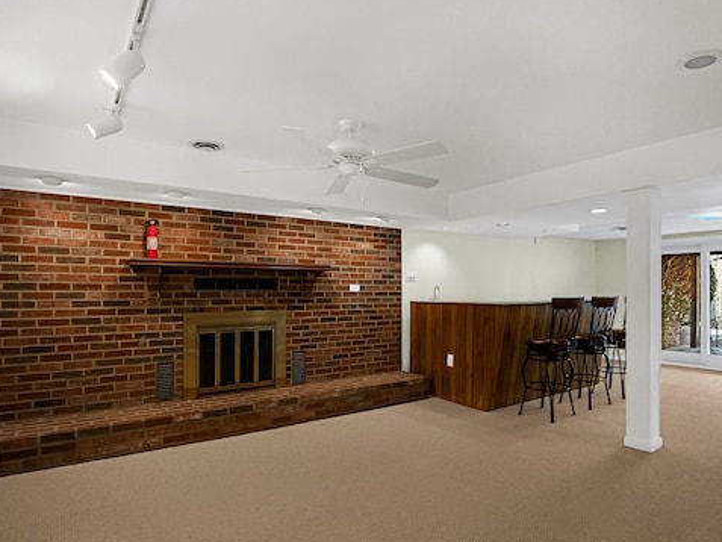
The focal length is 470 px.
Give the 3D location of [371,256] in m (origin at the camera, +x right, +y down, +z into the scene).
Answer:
(0.15, -0.17, 5.92)

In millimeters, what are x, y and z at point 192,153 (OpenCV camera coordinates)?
(-1333, -936, 4020)

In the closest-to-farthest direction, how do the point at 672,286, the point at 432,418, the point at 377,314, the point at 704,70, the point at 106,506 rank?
the point at 704,70 → the point at 106,506 → the point at 432,418 → the point at 377,314 → the point at 672,286

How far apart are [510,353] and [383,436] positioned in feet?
5.87

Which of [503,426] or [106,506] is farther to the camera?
[503,426]

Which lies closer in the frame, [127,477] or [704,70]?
[704,70]

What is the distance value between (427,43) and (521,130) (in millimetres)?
1376

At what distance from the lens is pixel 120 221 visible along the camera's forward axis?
454 cm

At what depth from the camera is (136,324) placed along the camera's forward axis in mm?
4567

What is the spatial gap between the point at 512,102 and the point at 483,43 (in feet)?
2.36

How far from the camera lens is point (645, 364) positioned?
353 cm

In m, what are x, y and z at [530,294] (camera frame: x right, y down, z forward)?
(2.82, 0.39, 7.61)

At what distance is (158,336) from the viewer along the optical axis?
4.64 m

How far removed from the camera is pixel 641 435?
356 cm

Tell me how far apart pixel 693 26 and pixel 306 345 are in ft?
14.6

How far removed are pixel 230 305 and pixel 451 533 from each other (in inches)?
129

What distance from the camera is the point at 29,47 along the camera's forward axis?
8.03ft

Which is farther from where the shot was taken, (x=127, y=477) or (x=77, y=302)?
(x=77, y=302)

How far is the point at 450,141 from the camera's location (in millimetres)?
3562

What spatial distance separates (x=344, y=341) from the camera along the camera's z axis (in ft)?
18.6

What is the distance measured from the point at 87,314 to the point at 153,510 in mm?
2151

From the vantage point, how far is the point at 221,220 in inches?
196

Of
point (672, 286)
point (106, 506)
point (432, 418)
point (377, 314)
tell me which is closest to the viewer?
point (106, 506)
